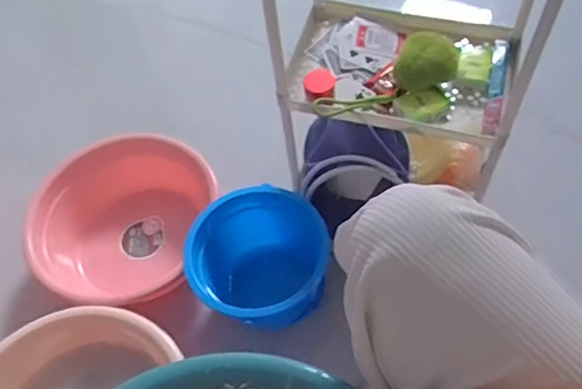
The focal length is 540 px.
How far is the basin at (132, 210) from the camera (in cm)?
92.2
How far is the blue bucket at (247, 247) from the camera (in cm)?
82.5
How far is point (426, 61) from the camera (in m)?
0.680
